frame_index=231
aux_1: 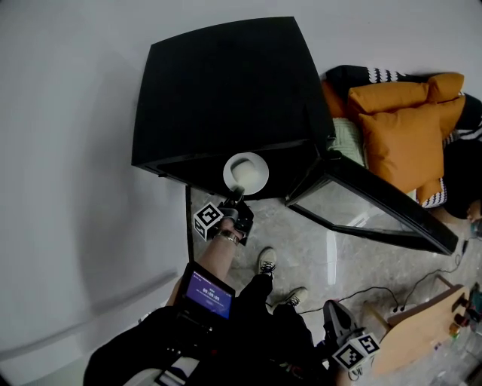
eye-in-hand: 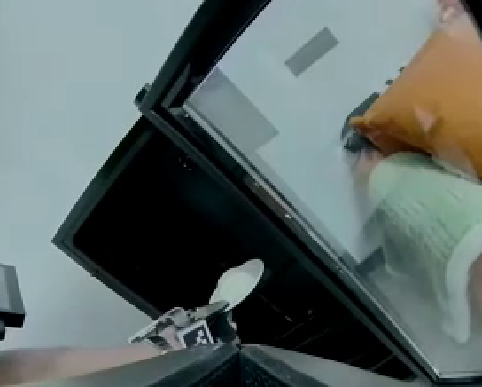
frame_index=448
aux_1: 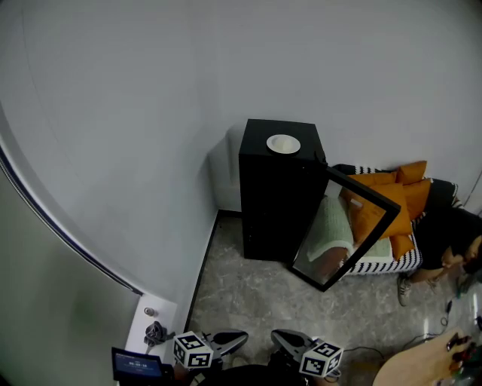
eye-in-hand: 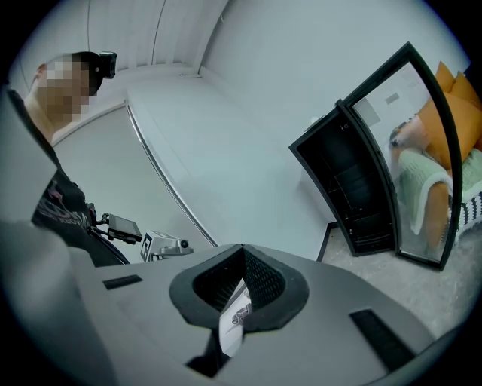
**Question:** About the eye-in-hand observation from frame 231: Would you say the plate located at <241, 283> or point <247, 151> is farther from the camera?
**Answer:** the plate located at <241, 283>

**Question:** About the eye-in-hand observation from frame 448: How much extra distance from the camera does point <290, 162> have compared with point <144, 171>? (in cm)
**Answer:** around 36.9 cm

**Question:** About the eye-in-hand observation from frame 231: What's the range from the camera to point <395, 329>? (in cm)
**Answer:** around 46.4 cm

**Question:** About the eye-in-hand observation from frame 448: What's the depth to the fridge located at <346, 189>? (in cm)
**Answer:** around 72.4 cm

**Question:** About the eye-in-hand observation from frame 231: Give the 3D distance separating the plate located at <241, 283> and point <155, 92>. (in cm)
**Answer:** around 39.9 cm

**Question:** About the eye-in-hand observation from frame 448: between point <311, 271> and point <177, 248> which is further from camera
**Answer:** point <177, 248>

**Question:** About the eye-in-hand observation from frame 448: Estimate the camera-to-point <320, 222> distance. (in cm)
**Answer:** around 104.6 cm

